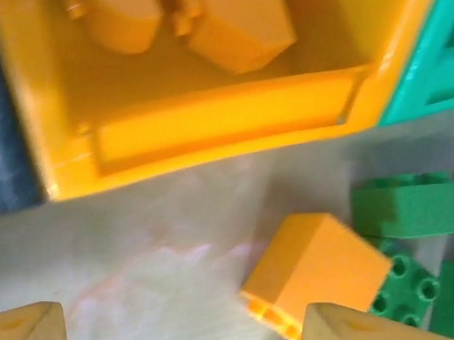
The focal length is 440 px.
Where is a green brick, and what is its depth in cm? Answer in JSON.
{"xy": [401, 206], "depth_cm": 16.1}
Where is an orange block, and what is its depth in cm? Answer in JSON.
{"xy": [317, 260], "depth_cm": 15.1}
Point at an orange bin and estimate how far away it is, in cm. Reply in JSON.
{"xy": [113, 120], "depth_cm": 12.5}
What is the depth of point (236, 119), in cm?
14.1
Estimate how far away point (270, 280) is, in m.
0.16
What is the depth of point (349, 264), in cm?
15.3
